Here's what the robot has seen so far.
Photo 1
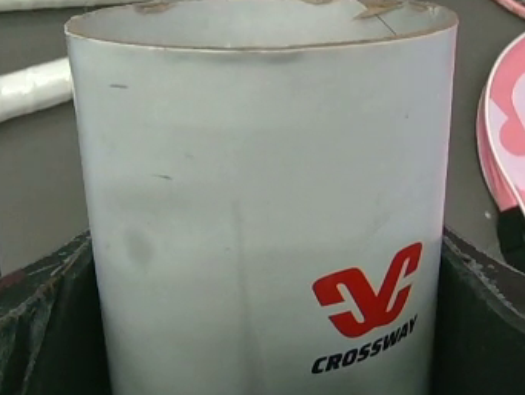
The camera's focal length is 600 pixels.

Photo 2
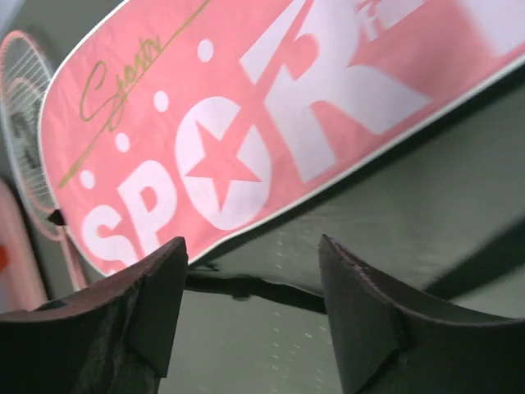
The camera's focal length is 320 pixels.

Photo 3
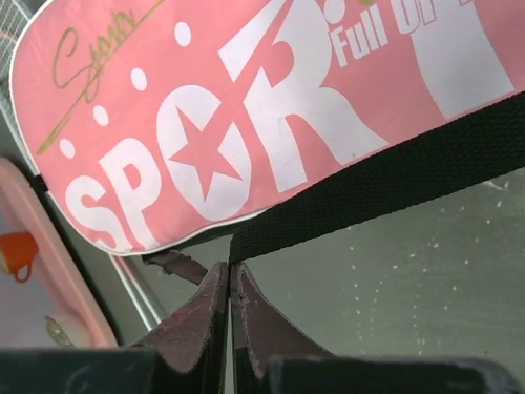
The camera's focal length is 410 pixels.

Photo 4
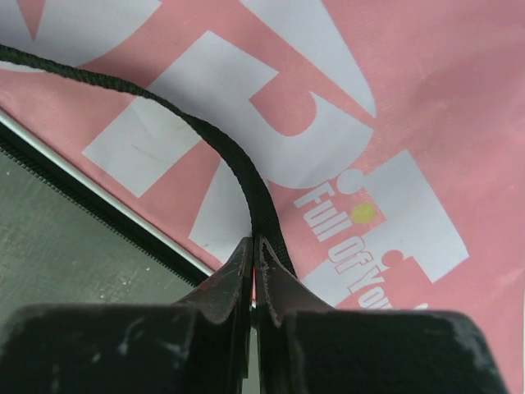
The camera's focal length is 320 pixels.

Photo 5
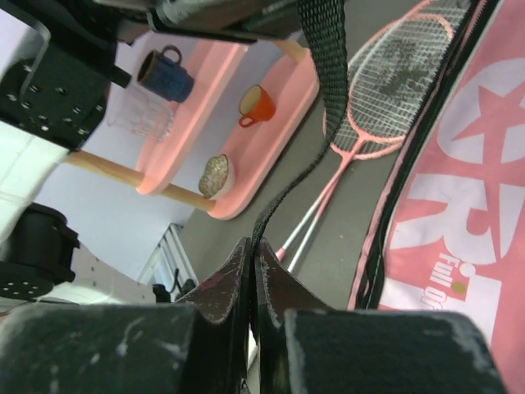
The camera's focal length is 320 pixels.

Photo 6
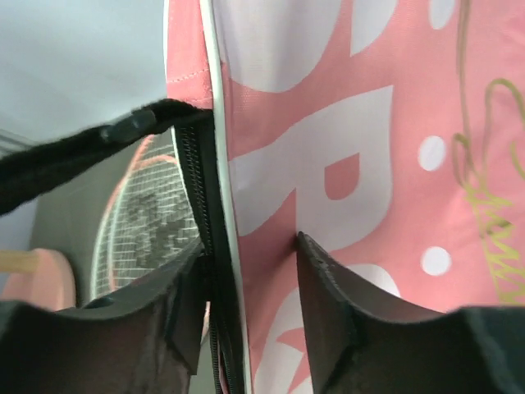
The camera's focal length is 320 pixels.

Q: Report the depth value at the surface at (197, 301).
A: 109mm
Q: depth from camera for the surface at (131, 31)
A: 345mm
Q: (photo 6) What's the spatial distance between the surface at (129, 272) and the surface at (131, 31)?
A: 267mm
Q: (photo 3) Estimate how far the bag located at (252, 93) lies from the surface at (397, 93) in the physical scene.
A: 95mm
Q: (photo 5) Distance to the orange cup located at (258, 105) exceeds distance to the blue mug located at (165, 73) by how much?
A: 86mm
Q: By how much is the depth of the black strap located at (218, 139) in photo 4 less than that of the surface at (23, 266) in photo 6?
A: 298mm
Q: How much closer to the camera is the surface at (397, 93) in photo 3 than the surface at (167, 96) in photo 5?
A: 345mm
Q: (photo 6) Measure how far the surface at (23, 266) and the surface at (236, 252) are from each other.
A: 447mm
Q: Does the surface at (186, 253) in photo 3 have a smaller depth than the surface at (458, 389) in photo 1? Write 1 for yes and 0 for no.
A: 0
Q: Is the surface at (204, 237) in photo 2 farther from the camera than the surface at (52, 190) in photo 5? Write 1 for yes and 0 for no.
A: 0
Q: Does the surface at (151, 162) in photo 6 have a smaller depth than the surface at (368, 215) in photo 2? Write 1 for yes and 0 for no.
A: 0
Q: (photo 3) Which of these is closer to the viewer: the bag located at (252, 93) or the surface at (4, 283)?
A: The bag located at (252, 93)
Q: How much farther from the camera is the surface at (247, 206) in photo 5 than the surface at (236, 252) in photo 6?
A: 546mm
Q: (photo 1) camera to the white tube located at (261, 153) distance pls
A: 77mm
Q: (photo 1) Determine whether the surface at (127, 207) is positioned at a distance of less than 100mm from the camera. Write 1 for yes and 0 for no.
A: 1
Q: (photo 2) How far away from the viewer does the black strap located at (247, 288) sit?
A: 277mm
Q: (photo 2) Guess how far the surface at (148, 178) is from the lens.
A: 301mm
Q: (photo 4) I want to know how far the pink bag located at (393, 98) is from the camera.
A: 134mm
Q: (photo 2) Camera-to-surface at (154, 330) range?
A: 103mm
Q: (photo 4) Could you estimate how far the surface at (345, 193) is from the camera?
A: 150mm
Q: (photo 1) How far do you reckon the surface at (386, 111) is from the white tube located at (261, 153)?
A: 18mm
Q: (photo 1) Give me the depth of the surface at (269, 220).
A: 80mm
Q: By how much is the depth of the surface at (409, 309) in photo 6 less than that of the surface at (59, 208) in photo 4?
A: 77mm
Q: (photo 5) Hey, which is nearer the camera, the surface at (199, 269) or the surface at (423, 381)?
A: The surface at (423, 381)
